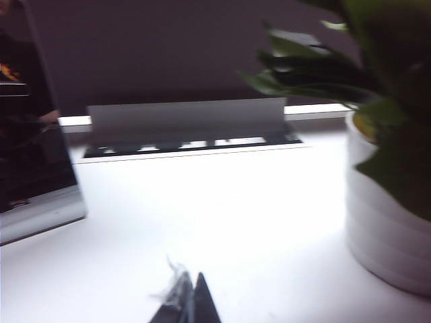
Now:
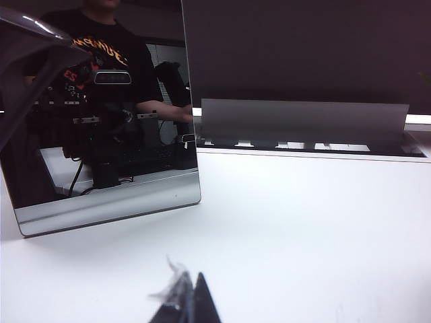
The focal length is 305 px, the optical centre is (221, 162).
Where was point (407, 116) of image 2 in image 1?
[285, 107]
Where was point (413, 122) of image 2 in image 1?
[290, 113]
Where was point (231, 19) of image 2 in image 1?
[108, 23]
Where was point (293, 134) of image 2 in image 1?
[188, 133]
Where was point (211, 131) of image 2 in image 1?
[104, 139]
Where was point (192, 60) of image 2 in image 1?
[72, 66]
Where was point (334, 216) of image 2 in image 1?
[222, 207]
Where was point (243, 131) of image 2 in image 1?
[140, 135]
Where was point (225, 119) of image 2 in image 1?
[117, 125]
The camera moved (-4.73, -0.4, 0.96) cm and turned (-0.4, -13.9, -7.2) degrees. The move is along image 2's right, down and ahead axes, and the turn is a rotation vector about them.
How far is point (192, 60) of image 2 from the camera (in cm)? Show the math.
Match in image 1: (72, 66)
Lens distortion: small
Corrected for the turn = (72, 66) rotated by (0.4, 13.9, 7.2) degrees = (167, 59)
Shift in x = 167 - 192 = -25 px
Pixels from centre = 167 - 221 = -54 px
Depth = (focal length · move right - pixels from centre · move ahead) / shift = (305 · (-4.73) - (-54) · 0.96) / (-25) = (-1442.65 - (-51.84)) / (-25) = -1390.81 / (-25) = 55.6 cm
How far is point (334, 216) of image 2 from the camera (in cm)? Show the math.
Match in image 1: (222, 207)
Lens distortion: small
Corrected for the turn = (222, 207) rotated by (0.4, 13.9, 7.2) degrees = (292, 211)
Shift in x = 292 - 334 = -42 px
Pixels from centre = 292 - 221 = 71 px
Depth = (focal length · move right - pixels from centre · move ahead) / shift = (305 · (-4.73) - 71 · 0.96) / (-42) = (-1442.65 - 68.16) / (-42) = -1510.81 / (-42) = 36.0 cm
